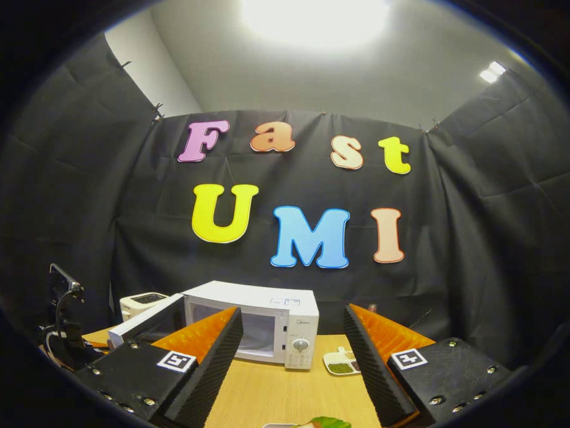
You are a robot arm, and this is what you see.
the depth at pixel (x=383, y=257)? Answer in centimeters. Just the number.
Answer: 85.0
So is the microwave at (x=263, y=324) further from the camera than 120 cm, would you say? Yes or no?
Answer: No.
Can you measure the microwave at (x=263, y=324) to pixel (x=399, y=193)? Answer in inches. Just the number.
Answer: 36.3
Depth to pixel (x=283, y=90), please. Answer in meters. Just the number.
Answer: 2.024
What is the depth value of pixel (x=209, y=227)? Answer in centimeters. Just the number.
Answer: 88.4
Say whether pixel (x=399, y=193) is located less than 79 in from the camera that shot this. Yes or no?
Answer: Yes.
